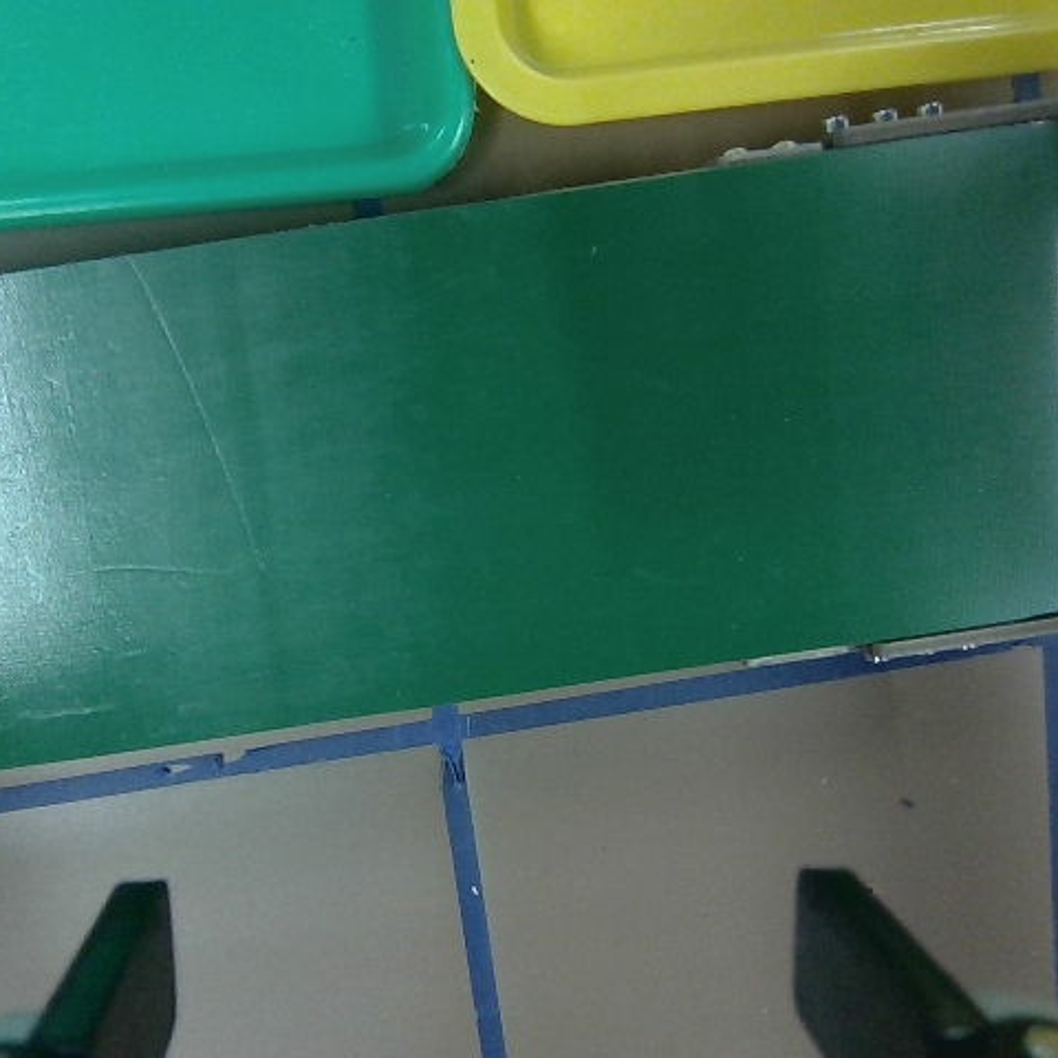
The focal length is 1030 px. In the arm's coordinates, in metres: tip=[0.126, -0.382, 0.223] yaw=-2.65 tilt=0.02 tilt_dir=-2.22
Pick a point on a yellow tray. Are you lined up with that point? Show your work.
Yellow tray: at (560, 60)
Going straight down, the gripper lands at: (432, 660)
Error right in the image ≈ 0.050 m
Error up in the image ≈ 0.198 m
Image right, in the arm's axes = (cos(yaw), sin(yaw)) = (cos(-2.65), sin(-2.65)) = (-0.882, -0.472)
Image up, in the arm's axes = (-sin(yaw), cos(yaw)) = (0.472, -0.882)
Move = error right × image right + error up × image up = 0.050 × (-0.882, -0.472) + 0.198 × (0.472, -0.882) = (0.049, -0.198) m
Target = tip + move = (0.126, -0.382) + (0.049, -0.198) = (0.175, -0.580) m
Length of the move = √(0.049² + (-0.198)²) = 0.204 m
Lined up (within 0.02 m)? 0.204 ≥ 0.02, so no
